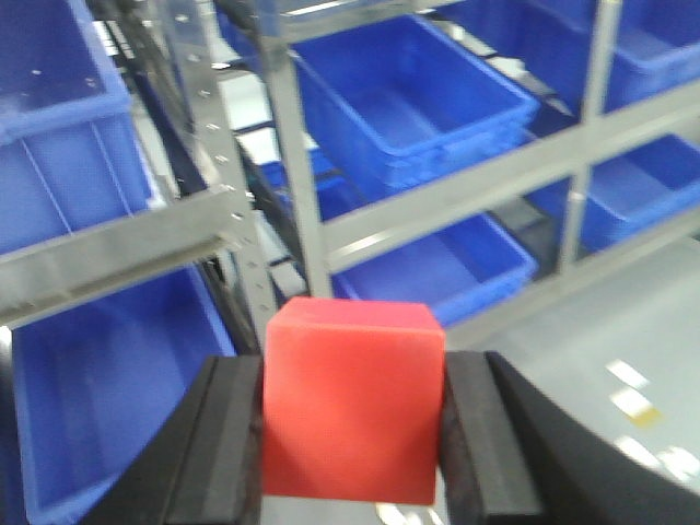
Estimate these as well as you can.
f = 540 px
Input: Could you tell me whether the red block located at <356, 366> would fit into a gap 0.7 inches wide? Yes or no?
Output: no
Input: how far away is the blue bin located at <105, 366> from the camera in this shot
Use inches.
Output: 47.6
